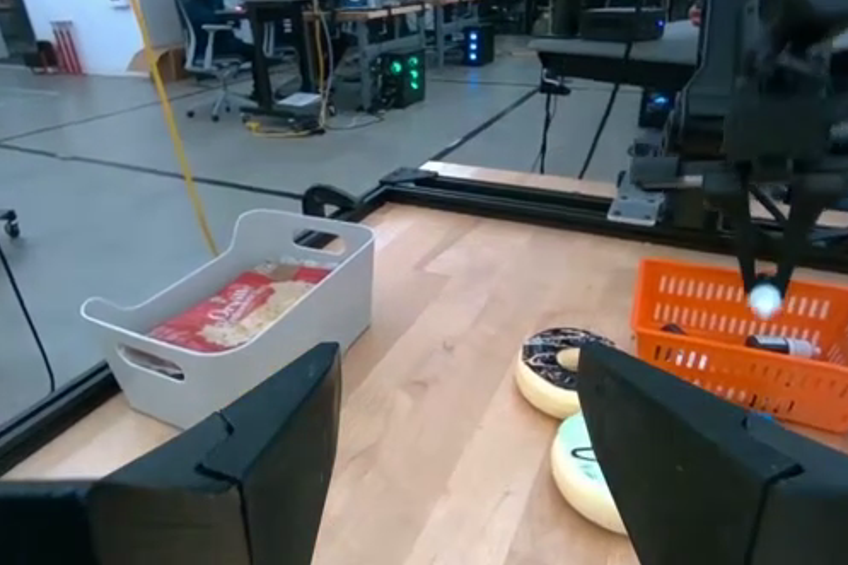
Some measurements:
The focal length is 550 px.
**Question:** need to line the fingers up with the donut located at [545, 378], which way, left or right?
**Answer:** right

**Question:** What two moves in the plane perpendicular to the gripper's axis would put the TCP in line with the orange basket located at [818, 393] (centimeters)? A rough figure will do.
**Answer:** 24 centimeters to the right, 13 centimeters down

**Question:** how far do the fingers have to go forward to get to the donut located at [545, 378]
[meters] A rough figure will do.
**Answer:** 0.23 meters

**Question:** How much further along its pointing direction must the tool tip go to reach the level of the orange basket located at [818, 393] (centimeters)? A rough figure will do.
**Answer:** 19 centimeters

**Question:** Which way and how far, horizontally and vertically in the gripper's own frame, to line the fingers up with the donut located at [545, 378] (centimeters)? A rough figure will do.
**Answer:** 8 centimeters to the right, 14 centimeters down

